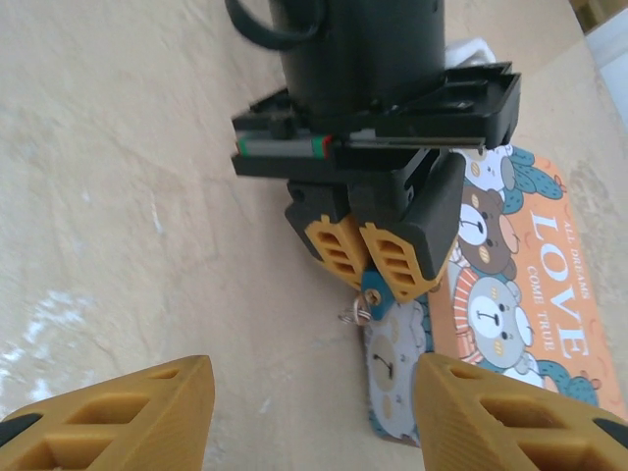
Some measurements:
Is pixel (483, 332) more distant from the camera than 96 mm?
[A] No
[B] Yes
[B]

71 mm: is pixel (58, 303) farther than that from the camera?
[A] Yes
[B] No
[A]

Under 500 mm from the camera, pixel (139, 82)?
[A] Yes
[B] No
[A]

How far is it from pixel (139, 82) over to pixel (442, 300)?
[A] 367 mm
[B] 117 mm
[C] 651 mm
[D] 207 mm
[D]

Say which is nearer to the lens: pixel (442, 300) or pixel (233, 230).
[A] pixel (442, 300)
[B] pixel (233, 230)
[A]

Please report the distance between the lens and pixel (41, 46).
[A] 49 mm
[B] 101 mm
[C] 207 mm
[C]

